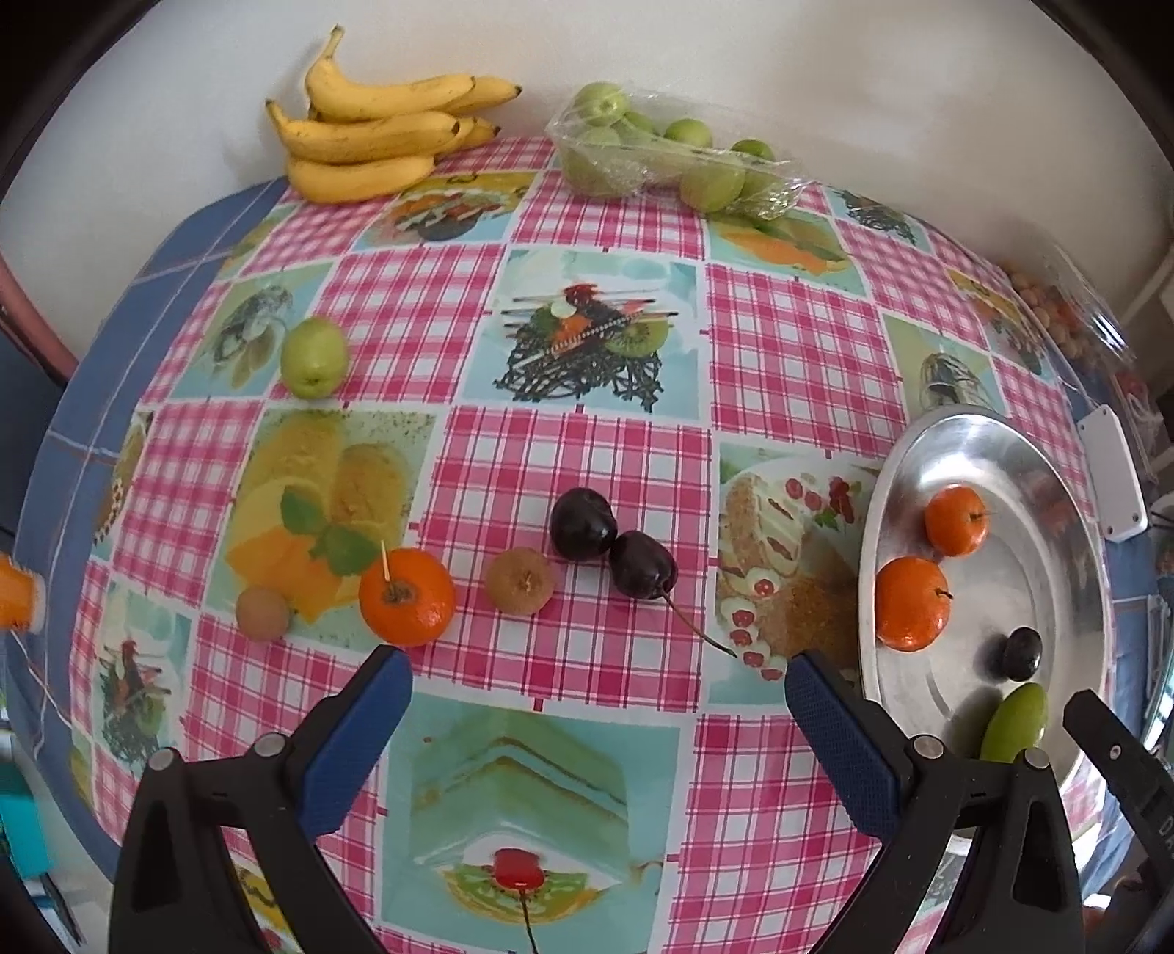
Of the small tan fruit near (263, 613) and the green fruit near (314, 358), the more compact one in real life is the small tan fruit.
Horizontal move in the image needed to bring the brown kiwi-like fruit near (519, 582) to the green fruit near (314, 358): left.
In image terms, the vertical direction the green fruit near (314, 358) must move to reach the small tan fruit near (263, 613) is down.
From the camera's view, relative to the small tan fruit near (263, 613), the brown kiwi-like fruit near (519, 582) is on the right.
To be in the horizontal centre of the wrist-camera image, the tangerine would need to be nudged to the right.
the on-screen vertical direction for getting the green fruit near (314, 358) to the tangerine is down
